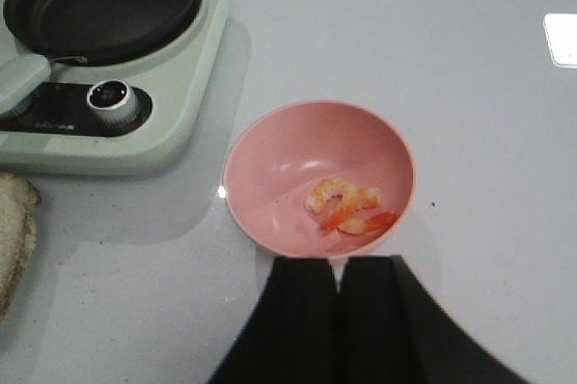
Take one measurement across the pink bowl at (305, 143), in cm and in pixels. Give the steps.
Real size ~ 13.3 cm
Edge pixels: (223, 179), (414, 179)
Size in the image = 414 - 223 = 191 px
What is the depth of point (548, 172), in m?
0.424
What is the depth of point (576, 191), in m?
0.413
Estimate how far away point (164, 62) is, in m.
0.421
